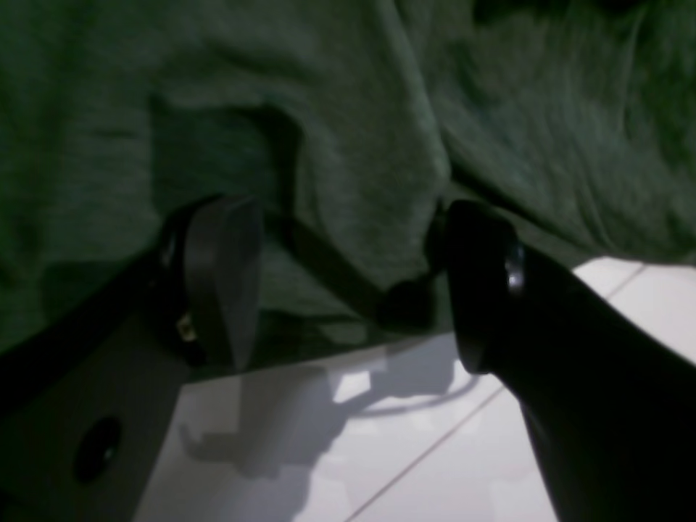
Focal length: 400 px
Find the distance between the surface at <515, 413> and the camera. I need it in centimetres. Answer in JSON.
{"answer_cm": 16.8}

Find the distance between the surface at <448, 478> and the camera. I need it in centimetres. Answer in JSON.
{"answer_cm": 17.7}

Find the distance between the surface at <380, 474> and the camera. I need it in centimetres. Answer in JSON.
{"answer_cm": 17.3}

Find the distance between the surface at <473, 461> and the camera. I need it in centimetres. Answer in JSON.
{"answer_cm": 17.5}

